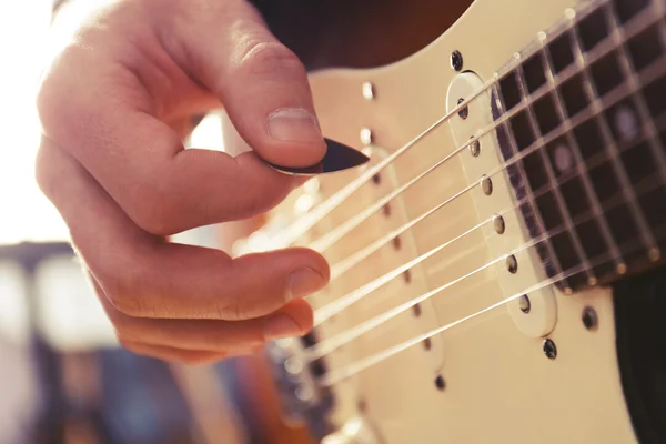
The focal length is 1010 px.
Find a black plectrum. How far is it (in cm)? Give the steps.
Location: (330, 161)
Opposite edges: (271, 167), (366, 155)
Apparent size = sqrt((366 - 271)**2 + (167 - 155)**2) = 96 px
Real size ~ 2.5 cm
Depth = focal length * real size / apparent size = 1010 * 2.5 / 96 = 26.3 cm
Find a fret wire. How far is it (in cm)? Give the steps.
Location: (611, 147)
Opposite edges: (571, 11), (648, 249)
Apparent size = sqrt((648 - 571)**2 + (249 - 11)**2) = 250 px
Real size ~ 5.1 cm
Depth = focal length * real size / apparent size = 1010 * 5.1 / 250 = 20.6 cm
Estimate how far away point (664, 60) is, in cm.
19.4
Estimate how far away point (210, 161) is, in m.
0.25
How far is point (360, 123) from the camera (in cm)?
32.5
